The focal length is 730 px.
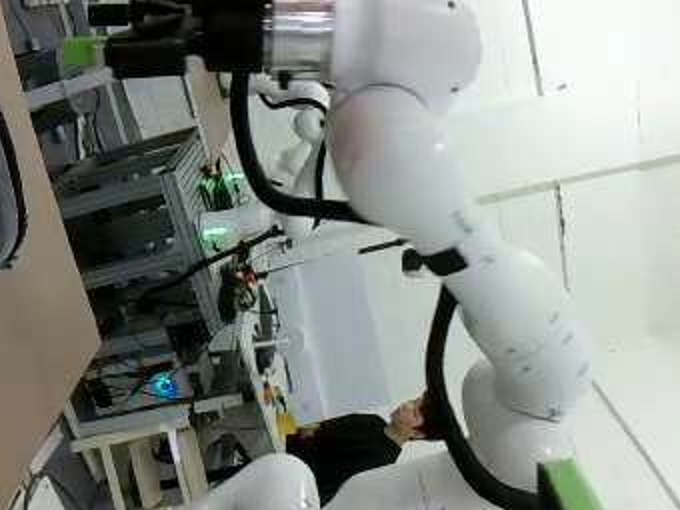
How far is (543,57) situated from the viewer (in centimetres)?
386.3

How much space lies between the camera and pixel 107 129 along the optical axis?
3768 mm

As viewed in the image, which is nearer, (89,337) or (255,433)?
(89,337)

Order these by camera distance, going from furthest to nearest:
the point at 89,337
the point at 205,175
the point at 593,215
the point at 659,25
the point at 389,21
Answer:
1. the point at 593,215
2. the point at 659,25
3. the point at 205,175
4. the point at 89,337
5. the point at 389,21

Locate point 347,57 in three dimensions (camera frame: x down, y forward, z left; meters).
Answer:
(-0.161, 0.575, -0.006)

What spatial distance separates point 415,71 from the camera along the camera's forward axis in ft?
1.93

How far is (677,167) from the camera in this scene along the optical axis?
406.5 centimetres

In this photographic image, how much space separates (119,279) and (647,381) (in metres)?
3.10

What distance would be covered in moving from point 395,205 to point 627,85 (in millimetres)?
3817

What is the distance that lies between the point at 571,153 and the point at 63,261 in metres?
3.64

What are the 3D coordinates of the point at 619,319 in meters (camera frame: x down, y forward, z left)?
(0.394, 4.433, -1.795)

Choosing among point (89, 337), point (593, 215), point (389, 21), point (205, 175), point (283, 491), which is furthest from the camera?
point (593, 215)

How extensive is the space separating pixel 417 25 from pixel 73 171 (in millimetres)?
2564

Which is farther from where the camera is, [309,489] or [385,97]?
[309,489]

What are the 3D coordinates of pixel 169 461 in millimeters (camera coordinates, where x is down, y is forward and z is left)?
(887, 2998, 739)

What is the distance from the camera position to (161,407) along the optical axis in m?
2.83

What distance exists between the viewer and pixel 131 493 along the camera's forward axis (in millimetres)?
2877

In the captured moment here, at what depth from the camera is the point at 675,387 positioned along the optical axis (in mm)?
3896

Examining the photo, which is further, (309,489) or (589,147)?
(589,147)

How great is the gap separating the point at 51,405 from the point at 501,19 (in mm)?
3563

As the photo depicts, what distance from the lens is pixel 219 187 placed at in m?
2.83

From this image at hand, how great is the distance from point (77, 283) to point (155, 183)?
1.54 metres

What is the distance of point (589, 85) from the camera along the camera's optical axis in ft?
12.86
